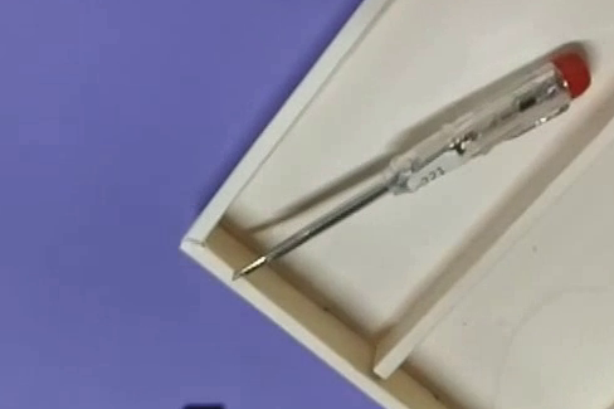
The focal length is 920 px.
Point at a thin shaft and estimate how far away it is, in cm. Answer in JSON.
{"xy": [376, 193], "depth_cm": 34.4}
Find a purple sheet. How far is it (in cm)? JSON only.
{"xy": [1, 57], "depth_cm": 33.8}
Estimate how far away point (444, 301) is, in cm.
34.5
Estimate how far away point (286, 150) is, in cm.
34.2
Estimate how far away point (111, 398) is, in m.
0.394
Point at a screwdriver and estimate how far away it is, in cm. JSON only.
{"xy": [555, 82], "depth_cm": 32.1}
